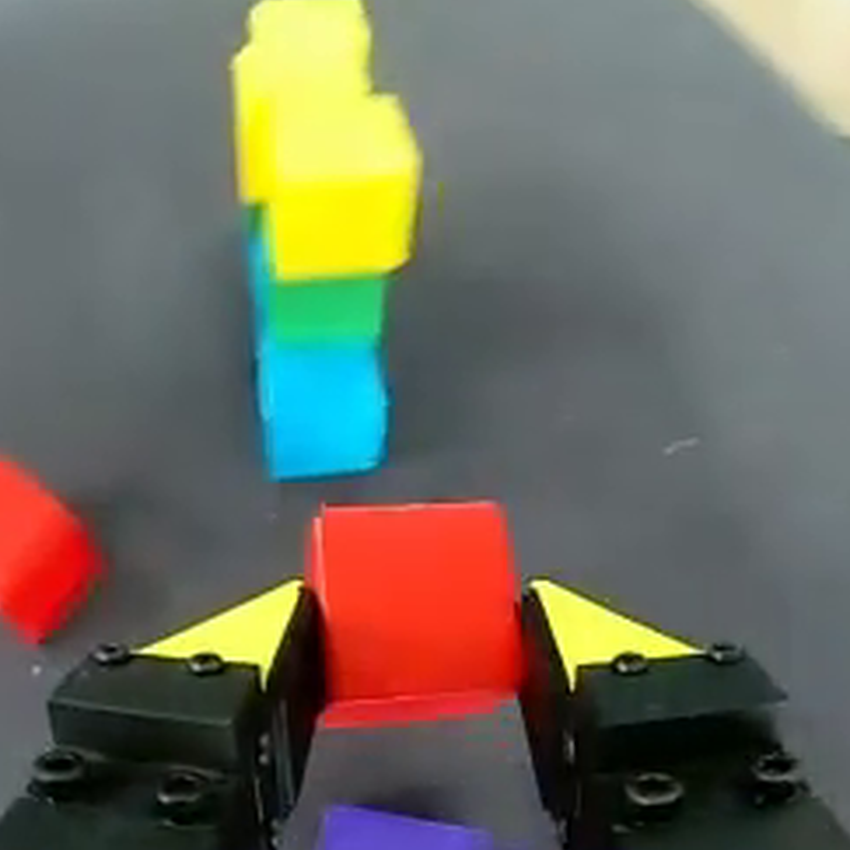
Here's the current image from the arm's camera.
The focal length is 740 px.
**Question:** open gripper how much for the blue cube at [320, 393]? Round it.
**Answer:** 3cm.

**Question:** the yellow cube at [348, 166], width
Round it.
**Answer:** 3cm.

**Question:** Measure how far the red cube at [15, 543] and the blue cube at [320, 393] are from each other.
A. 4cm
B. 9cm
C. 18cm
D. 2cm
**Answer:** B.

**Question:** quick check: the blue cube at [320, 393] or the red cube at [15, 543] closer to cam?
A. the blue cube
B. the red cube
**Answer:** B.

